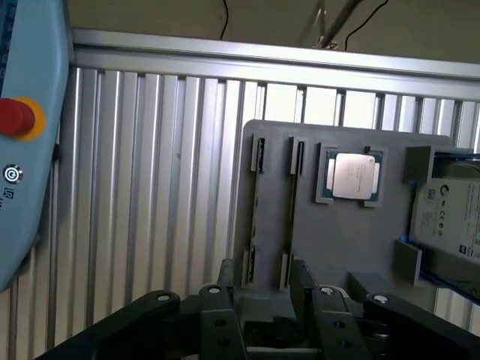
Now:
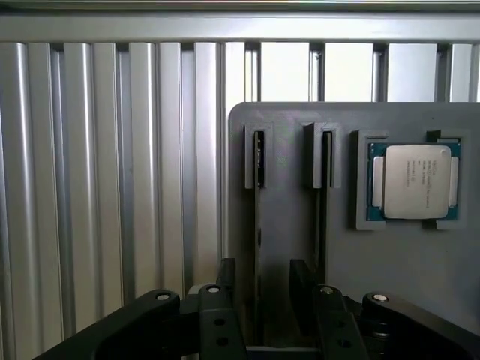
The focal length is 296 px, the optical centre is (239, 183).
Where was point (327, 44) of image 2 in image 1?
[308, 87]
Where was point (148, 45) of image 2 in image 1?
[198, 79]
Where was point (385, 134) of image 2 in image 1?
[336, 146]
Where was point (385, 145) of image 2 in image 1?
[336, 152]
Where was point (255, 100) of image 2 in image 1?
[261, 119]
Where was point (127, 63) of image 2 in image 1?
[183, 89]
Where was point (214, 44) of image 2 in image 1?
[239, 82]
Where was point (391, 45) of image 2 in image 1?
[347, 91]
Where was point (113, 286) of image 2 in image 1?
[162, 228]
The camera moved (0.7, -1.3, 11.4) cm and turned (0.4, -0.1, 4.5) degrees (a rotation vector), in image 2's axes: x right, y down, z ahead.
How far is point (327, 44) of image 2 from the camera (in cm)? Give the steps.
Same point in image 1: (308, 87)
Lens distortion: small
With the camera's turn undone = (308, 87) rotated by (-0.4, 0.1, -4.5) degrees = (301, 84)
Shift in y = 84 - 44 = 40 px
Pixels from centre = 84 - 183 = -99 px
Depth = (focal length · move down - pixels from centre · move ahead) / shift = (296 · (-1.3) - (-99) · 11.4) / 40 = (-384.8 - (-1128.6)) / 40 = 743.8 / 40 = 18.6 cm
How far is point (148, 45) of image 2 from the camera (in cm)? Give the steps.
Same point in image 1: (198, 79)
Lens distortion: small
With the camera's turn undone = (198, 79) rotated by (-0.4, 0.1, -4.5) degrees = (191, 85)
Shift in x = 191 - 148 = 43 px
Pixels from centre = 191 - 239 = -48 px
Depth = (focal length · move right - pixels from centre · move ahead) / shift = (296 · 0.7 - (-48) · 11.4) / 43 = (207.2 - (-547.2)) / 43 = 754.4 / 43 = 17.5 cm
